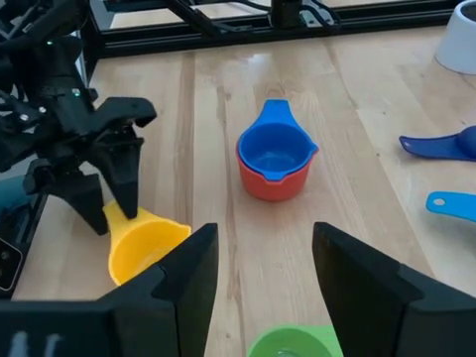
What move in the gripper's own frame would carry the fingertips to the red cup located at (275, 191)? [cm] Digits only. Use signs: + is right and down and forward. [3.5, 7.9, 22.7]
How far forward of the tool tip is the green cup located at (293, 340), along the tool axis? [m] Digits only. 0.096
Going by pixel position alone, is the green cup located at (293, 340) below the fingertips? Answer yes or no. yes
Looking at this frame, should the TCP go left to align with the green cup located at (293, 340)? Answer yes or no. no
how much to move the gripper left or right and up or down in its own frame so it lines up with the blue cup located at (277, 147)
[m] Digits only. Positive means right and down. [0.042, 0.043]
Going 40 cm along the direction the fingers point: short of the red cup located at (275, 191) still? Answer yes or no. no
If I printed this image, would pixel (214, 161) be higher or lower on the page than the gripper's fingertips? higher
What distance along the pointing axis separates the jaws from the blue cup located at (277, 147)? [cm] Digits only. 28.0
